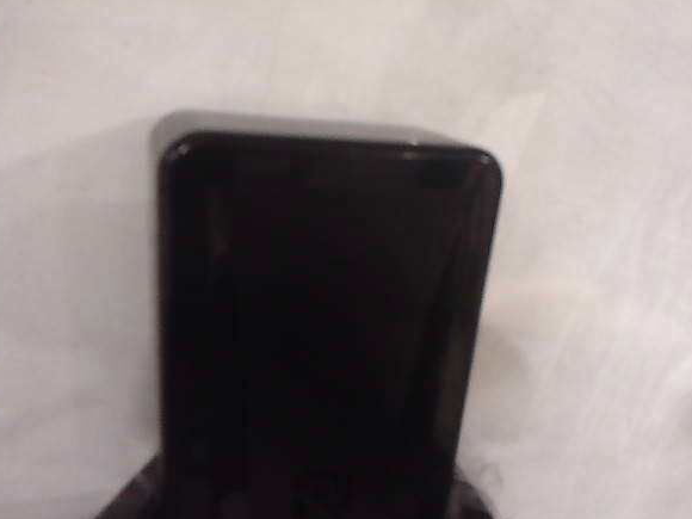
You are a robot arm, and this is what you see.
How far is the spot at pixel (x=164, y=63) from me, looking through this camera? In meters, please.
0.085
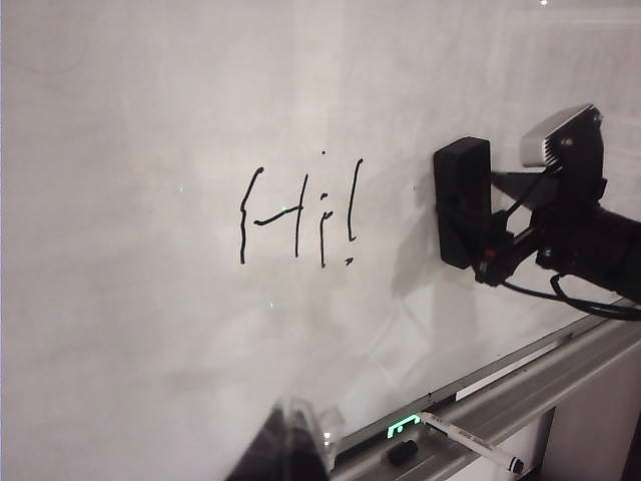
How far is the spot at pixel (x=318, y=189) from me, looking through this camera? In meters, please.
0.360
